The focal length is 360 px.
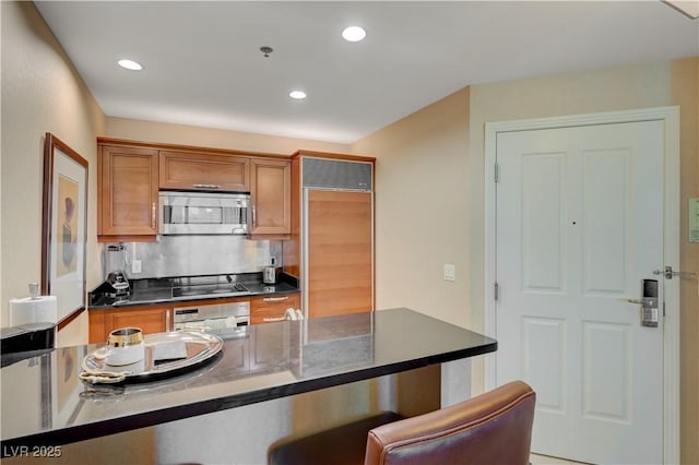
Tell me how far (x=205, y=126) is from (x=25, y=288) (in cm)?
240

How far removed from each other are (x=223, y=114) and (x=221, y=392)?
113 inches

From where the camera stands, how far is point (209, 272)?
3664 millimetres

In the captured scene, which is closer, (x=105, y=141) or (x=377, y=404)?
(x=377, y=404)

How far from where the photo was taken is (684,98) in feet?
6.79

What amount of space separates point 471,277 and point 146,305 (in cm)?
256

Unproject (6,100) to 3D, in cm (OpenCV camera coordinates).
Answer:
(-132, -50, 137)

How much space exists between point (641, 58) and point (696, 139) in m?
0.56

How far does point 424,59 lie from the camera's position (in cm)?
216

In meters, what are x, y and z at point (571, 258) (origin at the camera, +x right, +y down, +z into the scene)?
(1.43, 0.17, 2.29)

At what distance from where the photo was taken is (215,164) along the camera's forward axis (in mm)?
3398

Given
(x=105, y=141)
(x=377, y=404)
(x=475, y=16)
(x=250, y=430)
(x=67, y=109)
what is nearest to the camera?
(x=250, y=430)

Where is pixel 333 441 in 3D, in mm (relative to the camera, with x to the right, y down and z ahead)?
(-52, 690, 1175)

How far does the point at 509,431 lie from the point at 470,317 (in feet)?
5.94

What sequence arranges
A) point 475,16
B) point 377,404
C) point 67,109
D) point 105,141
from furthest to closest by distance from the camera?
point 105,141 → point 67,109 → point 475,16 → point 377,404

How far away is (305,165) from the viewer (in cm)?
348

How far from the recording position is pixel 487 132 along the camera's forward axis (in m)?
2.48

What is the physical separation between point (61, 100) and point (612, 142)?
322 cm

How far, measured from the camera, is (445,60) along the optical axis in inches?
85.7

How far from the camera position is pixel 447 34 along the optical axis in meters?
1.88

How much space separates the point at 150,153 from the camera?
3.16 meters

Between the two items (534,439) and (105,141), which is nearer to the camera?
(534,439)
